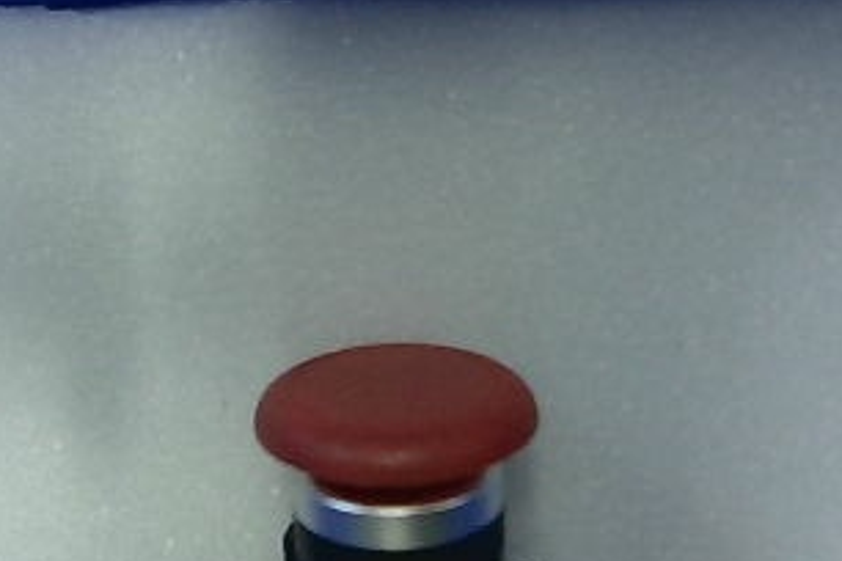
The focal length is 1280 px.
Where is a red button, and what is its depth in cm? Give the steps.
Pixel: (397, 422)
Endpoints: (257, 423), (535, 423)
Size in the image = 535 - 257 = 278 px
True size ≈ 3.7 cm
Depth = focal length × true size / size in the image = 1280 × 3.7 / 278 = 17.0 cm
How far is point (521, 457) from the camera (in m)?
0.198
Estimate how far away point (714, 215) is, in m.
0.191
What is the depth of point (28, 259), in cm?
19.2
